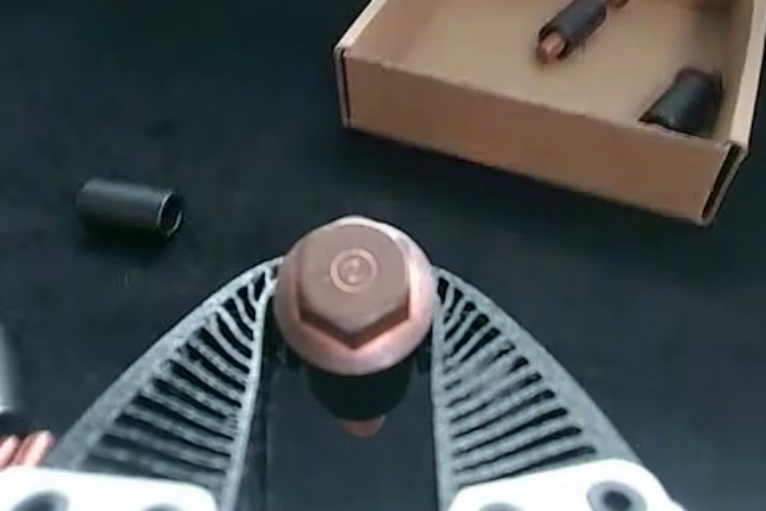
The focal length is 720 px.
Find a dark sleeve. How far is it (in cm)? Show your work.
Location: (128, 208)
Edge pixels: (77, 200), (180, 215)
Apparent size = sqrt((180 - 77)^2 + (215 - 200)^2) = 104 px
True size: about 3.7 cm
Distance = focal length * true size / apparent size = 720 * 3.7 / 104 = 25.6 cm
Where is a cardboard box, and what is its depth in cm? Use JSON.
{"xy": [509, 126], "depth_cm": 27.2}
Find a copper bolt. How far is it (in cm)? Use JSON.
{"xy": [355, 291], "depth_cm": 11.0}
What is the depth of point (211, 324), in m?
0.107
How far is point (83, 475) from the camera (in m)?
0.076
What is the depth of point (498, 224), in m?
0.272
